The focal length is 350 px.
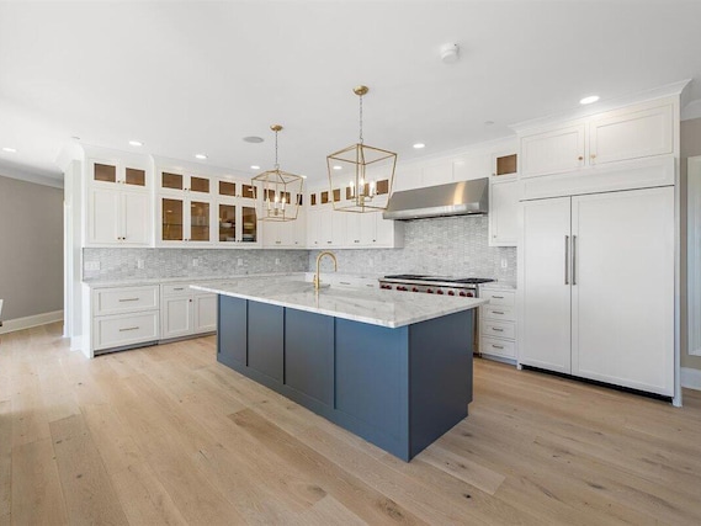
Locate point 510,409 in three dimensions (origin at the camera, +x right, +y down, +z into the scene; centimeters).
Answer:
(127, 117, 281)

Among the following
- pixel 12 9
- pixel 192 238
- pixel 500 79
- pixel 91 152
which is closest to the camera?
pixel 12 9

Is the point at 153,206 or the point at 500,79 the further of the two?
the point at 153,206

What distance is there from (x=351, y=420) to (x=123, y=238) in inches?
154

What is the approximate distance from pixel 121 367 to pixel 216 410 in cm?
176

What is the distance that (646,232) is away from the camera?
2979 millimetres

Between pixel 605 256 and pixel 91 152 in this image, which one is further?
pixel 91 152

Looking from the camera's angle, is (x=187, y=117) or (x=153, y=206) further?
(x=153, y=206)

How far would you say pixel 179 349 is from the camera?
14.8 ft

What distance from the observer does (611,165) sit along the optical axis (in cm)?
314

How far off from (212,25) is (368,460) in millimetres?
2754

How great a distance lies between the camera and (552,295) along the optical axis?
348 centimetres

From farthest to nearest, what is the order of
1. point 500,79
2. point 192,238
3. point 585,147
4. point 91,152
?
point 192,238 → point 91,152 → point 585,147 → point 500,79

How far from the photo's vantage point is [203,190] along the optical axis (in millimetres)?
5268

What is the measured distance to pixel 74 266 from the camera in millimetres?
4523

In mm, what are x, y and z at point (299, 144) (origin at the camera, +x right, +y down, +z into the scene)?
(-624, -1449, 4297)

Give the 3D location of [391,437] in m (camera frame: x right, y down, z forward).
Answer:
(0.25, 1.09, 2.19)

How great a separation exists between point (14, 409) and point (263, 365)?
1.95 metres

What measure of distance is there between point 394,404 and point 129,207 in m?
4.31

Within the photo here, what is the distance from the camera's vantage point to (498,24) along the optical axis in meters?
2.06

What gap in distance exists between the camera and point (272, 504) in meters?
1.76

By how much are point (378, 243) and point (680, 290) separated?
136 inches

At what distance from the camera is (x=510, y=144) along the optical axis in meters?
4.08
